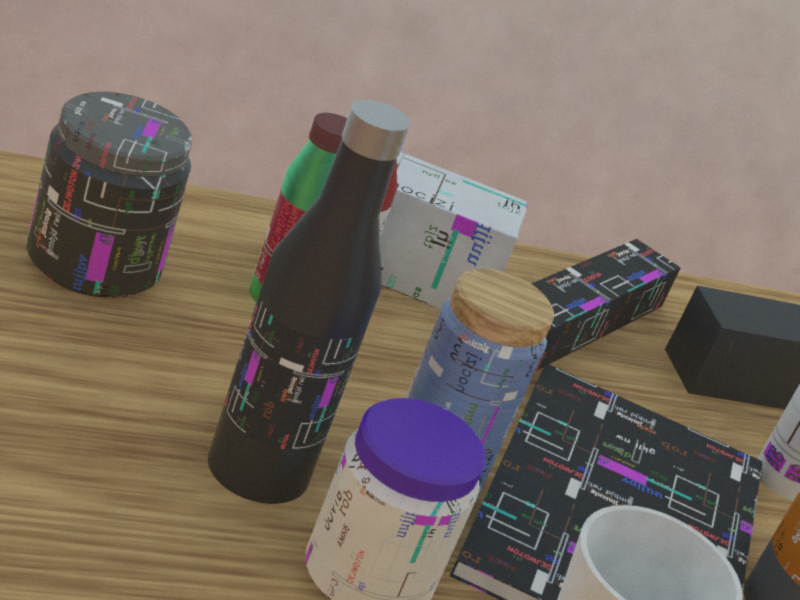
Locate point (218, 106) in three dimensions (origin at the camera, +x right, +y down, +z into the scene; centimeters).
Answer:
(-17.0, -18.1, 137.0)

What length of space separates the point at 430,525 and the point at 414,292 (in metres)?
0.34

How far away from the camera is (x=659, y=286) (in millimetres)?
1118

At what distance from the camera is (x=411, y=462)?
717 mm

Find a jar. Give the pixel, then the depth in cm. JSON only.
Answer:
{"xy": [109, 194], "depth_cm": 87.7}

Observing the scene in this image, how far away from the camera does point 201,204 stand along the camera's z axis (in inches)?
41.73

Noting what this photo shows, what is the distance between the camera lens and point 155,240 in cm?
91.3

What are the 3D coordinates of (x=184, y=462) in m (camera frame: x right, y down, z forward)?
(-0.120, 0.091, 0.819)

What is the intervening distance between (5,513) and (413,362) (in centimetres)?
32.0

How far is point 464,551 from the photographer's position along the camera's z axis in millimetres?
811

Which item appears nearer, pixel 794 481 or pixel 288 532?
pixel 288 532

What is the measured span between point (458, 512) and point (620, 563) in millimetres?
87

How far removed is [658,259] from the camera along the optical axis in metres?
1.13

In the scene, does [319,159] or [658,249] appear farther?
[658,249]

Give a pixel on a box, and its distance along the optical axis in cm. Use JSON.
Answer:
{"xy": [603, 296], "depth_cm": 105.3}

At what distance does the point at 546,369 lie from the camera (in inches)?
39.24

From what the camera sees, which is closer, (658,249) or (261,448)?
(261,448)

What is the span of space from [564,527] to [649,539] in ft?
0.42

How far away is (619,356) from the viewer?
106.9 cm
